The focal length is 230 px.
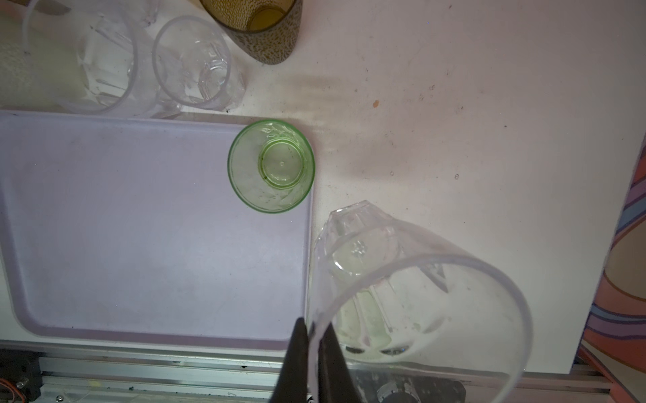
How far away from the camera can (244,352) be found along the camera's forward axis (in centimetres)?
31.2

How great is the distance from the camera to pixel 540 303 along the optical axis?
0.300 m

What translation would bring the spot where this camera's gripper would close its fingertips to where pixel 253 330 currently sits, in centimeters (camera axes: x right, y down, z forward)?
(-7.5, 11.5, 21.4)

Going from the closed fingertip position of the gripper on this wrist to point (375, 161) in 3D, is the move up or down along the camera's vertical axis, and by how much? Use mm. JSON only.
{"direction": "up", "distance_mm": 94}

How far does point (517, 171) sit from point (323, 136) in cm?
23.4

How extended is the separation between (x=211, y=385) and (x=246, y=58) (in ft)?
1.343

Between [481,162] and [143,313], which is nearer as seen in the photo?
[481,162]

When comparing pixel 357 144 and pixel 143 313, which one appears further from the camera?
pixel 143 313

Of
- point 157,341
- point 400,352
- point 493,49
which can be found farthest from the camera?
point 157,341

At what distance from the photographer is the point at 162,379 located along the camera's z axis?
12.88 inches

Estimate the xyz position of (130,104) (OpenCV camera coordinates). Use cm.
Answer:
(-14.2, -7.2, 18.0)

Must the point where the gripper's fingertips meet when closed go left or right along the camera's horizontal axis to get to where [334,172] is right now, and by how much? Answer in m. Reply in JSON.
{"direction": "right", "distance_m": 0.031}

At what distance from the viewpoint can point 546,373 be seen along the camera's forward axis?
321 mm

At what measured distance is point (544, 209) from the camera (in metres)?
0.276

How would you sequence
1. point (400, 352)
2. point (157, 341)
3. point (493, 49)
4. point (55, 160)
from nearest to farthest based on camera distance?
point (400, 352)
point (493, 49)
point (55, 160)
point (157, 341)

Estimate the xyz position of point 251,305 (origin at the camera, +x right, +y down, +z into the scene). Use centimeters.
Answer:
(-7.6, 13.0, 30.1)

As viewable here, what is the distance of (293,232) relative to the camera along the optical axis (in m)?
0.281

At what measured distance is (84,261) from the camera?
0.291 meters

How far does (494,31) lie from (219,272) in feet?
1.336

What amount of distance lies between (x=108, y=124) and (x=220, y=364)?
32.2cm

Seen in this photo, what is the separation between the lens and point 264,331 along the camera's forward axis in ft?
1.012

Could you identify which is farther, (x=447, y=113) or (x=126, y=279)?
(x=126, y=279)

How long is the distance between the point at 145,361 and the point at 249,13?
0.441m

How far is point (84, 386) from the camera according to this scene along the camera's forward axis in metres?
0.328

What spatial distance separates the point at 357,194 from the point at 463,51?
0.601ft

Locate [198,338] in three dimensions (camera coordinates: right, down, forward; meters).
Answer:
(-0.150, 0.176, 0.310)

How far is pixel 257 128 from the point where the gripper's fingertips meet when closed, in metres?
0.151
